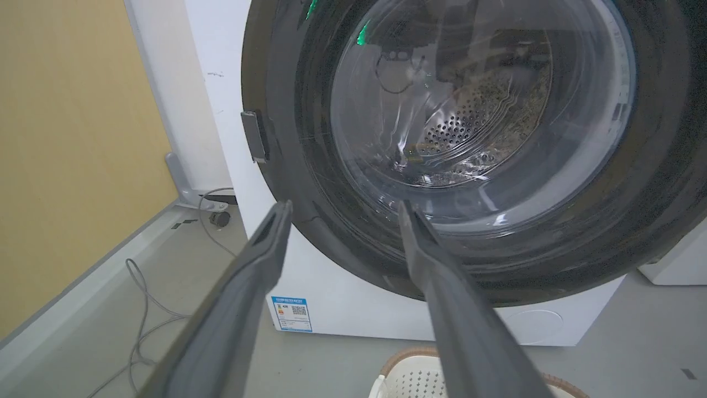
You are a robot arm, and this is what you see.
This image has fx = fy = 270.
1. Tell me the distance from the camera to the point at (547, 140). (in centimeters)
34.2 cm.
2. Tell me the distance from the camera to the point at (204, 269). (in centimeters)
79.4 cm.
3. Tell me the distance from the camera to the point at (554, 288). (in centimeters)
33.6 cm.
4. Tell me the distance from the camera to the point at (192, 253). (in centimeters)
86.0 cm.
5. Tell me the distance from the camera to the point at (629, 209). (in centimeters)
30.0 cm.
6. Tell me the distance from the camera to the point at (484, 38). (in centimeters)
29.8 cm.
